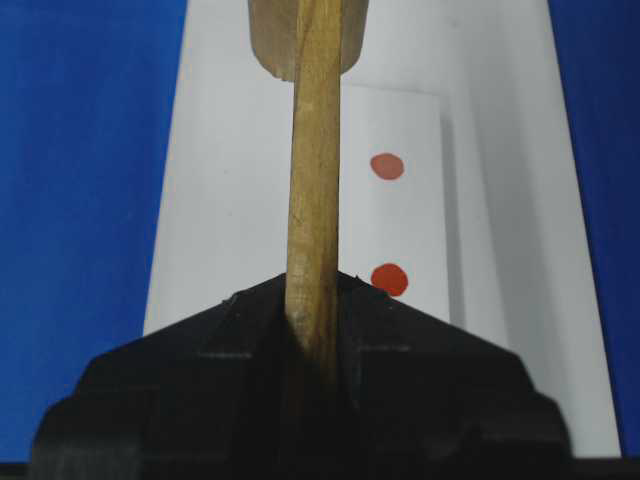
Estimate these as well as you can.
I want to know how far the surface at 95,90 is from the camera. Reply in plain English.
The surface at 95,90 has a depth from the camera of 356 mm.
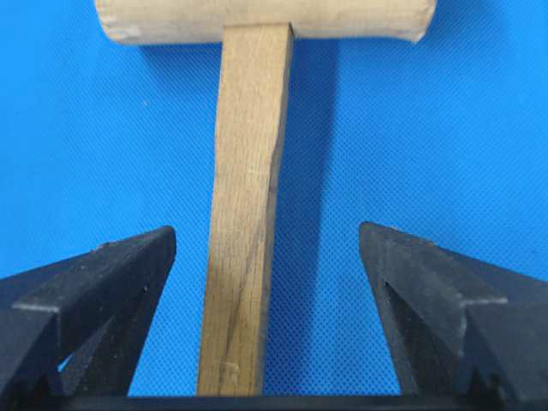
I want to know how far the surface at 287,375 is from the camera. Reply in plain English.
The surface at 287,375 has a depth from the camera of 167 mm.
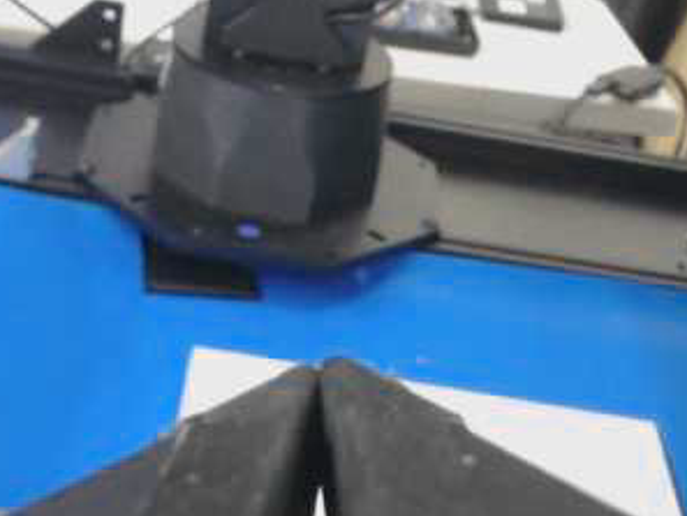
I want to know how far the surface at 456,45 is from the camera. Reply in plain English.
The surface at 456,45 has a depth from the camera of 1162 mm.
